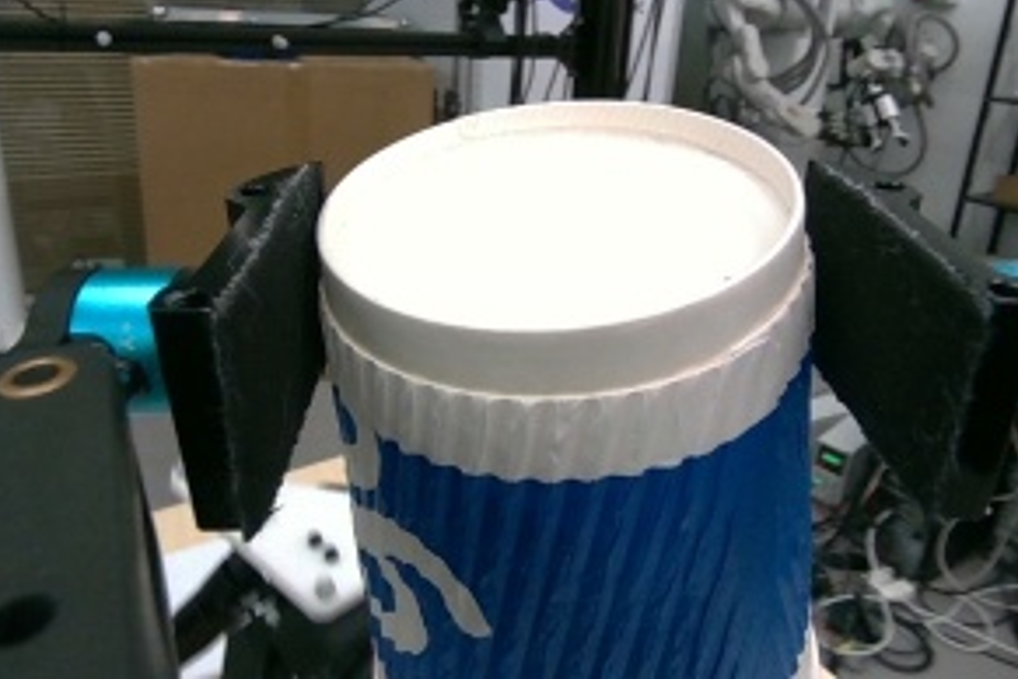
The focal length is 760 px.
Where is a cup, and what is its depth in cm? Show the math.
Location: (561, 246)
Edges: (337, 390), (806, 390)
Span in pixels = 806 - 337 = 469 px
Physical span ~ 5.3 cm
Depth = focal length * physical span / span in pixels = 760 * 5.3 / 469 = 8.6 cm
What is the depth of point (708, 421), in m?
0.075
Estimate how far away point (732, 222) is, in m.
0.087
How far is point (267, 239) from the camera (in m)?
0.084
